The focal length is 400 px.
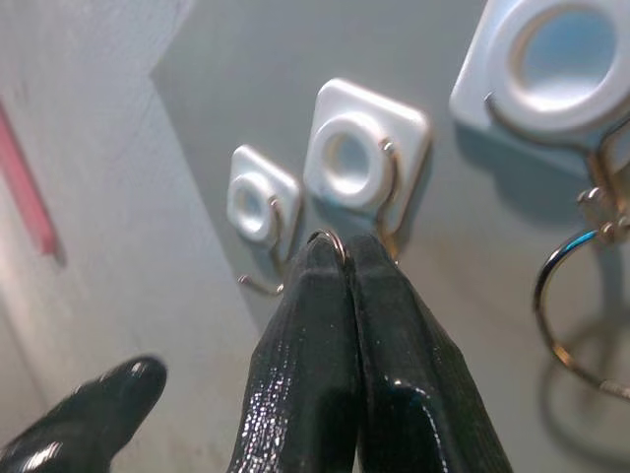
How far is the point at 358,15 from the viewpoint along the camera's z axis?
0.394ft

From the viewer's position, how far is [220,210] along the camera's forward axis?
221 mm

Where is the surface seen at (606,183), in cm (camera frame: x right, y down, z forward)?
(6.2, -1.1, 8.4)

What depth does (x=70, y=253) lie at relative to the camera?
0.549m

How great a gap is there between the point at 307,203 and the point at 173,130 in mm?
120

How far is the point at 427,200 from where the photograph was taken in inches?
4.79

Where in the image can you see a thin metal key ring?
(334, 239)

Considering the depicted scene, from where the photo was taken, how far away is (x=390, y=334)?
6.3cm

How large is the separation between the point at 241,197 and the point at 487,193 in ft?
0.370

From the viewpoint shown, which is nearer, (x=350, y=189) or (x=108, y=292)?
(x=350, y=189)

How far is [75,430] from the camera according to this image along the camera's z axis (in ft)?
0.385

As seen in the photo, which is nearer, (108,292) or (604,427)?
(604,427)

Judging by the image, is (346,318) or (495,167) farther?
(495,167)

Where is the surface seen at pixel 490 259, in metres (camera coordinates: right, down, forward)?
(0.050, 0.007, 0.112)

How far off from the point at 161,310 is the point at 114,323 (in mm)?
188

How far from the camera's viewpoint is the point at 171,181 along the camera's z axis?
0.853 ft

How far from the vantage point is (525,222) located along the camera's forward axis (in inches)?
3.98

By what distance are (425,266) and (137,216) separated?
0.272m
